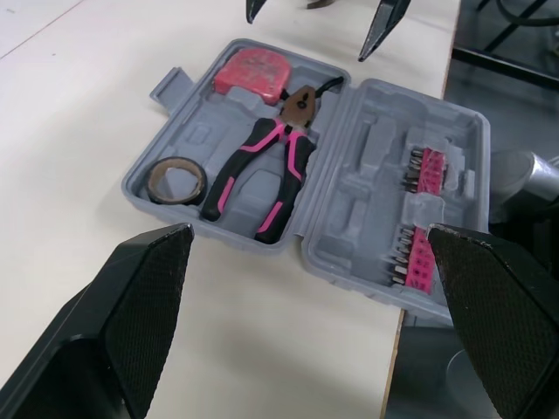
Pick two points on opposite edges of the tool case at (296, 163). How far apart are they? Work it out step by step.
True size ≈ 24.9 cm
Opposite edges: (169, 121), (487, 227)
Size in the image = √((487 - 169)² + (227 - 121)²) = 335 px
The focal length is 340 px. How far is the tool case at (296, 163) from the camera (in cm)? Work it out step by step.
Distance from the camera = focal length × true size / size in the image = 340 × 24.9 / 335 = 25.3 cm
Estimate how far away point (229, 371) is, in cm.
19.2
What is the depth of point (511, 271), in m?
0.067
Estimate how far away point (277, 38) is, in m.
0.368
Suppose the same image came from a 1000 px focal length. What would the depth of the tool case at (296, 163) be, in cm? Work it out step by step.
Distance from the camera = focal length × true size / size in the image = 1000 × 24.9 / 335 = 74.3 cm
